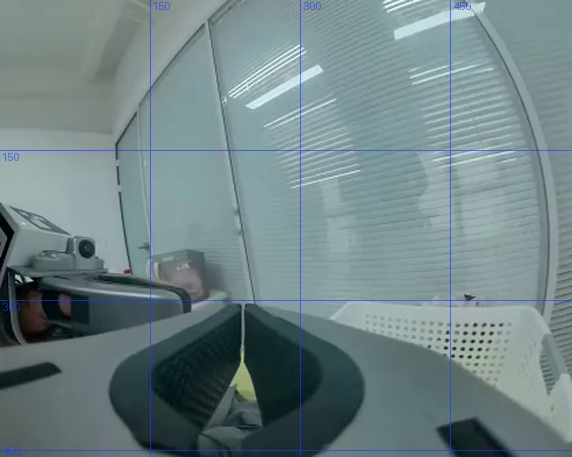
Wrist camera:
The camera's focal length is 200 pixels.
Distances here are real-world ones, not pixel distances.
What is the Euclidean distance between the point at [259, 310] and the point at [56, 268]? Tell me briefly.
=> approx 6.3 inches
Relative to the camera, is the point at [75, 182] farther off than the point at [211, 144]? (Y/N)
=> Y
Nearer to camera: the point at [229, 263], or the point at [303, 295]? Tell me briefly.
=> That's the point at [303, 295].
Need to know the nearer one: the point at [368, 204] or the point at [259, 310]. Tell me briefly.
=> Should be the point at [259, 310].
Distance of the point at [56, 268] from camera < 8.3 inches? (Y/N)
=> Y
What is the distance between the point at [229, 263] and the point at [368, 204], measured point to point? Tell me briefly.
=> Roughly 27.5 inches.
